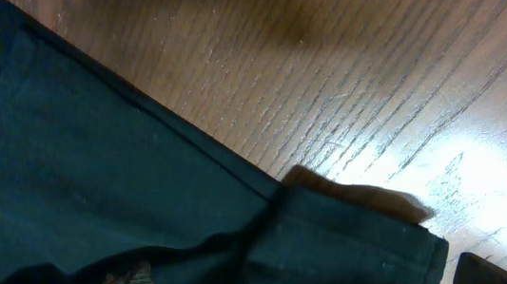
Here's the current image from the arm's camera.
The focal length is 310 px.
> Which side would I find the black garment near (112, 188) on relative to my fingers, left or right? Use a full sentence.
Relative to the gripper, the black garment near (112, 188) is on the left.
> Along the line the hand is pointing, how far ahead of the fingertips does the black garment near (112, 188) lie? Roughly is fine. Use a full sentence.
The remaining forward travel before the fingers are even with the black garment near (112, 188) is 7 cm.
